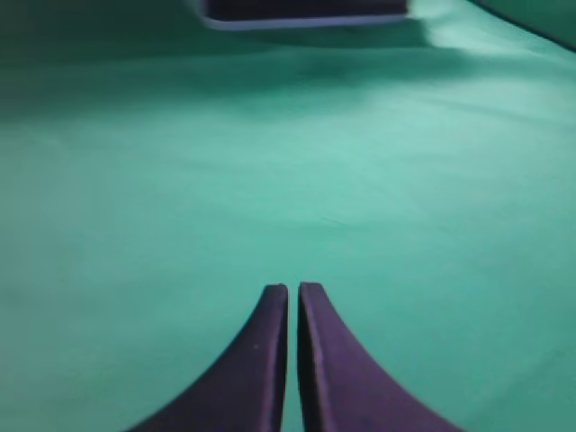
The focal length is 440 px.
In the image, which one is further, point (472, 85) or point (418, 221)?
point (472, 85)

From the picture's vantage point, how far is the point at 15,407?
0.193 metres

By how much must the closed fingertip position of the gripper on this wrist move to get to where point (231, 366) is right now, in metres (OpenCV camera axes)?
(-0.012, -0.002, -0.042)

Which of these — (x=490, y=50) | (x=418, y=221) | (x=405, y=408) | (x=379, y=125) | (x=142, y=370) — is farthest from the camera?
(x=490, y=50)

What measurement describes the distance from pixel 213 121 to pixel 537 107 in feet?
1.273

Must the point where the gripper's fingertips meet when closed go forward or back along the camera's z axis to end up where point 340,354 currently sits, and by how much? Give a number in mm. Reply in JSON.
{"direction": "back", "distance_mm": 37}

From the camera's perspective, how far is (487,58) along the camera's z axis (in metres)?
0.616

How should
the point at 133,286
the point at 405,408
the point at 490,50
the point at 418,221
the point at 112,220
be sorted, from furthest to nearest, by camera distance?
the point at 490,50, the point at 418,221, the point at 112,220, the point at 133,286, the point at 405,408

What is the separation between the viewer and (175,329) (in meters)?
0.234

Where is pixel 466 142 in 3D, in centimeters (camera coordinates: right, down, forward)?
(17.4, -5.7, 43.5)

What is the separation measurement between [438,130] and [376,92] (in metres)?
0.082

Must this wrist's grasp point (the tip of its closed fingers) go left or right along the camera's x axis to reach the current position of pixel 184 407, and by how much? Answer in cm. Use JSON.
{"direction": "left", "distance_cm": 1.8}

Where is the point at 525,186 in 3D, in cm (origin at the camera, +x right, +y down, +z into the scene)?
(21.0, -1.3, 39.6)

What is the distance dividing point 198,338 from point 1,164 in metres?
0.185

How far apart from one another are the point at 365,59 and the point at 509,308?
35.1 centimetres

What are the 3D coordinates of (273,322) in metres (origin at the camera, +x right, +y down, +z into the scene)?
(-0.003, 0.026, 0.094)

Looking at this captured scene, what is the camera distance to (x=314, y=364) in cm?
8.0

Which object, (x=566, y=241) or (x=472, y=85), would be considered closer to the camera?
(x=566, y=241)

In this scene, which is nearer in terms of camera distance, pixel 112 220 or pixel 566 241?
pixel 112 220

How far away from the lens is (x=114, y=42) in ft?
1.488

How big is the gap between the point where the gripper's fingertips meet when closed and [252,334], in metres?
0.032

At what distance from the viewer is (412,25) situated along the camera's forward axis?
662 millimetres

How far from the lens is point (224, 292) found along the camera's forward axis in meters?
0.256

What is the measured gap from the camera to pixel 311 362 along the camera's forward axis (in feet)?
0.267

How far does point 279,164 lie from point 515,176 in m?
0.218

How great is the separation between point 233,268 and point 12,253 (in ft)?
0.403

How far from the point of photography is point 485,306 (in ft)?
0.931
